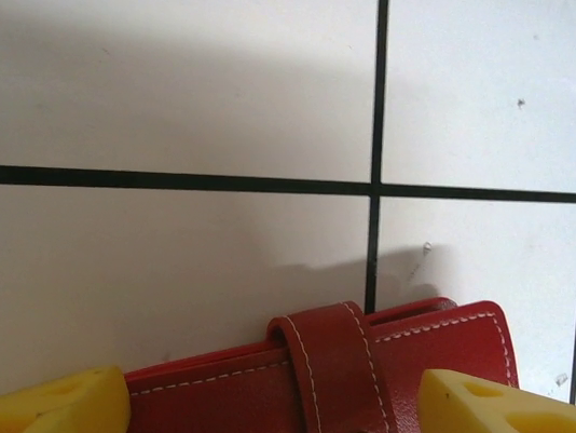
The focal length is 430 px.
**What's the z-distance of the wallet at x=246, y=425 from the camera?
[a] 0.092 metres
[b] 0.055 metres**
[a]

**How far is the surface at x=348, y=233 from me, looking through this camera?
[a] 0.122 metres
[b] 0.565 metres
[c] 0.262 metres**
[a]

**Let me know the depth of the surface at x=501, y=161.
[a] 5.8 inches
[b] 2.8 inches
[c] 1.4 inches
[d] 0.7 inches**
[a]

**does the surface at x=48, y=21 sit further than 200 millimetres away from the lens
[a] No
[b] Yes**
[a]

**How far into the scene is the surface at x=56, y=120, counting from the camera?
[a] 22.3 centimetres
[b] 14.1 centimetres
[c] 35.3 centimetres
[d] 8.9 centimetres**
[d]

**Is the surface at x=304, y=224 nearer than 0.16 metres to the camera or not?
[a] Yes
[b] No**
[a]

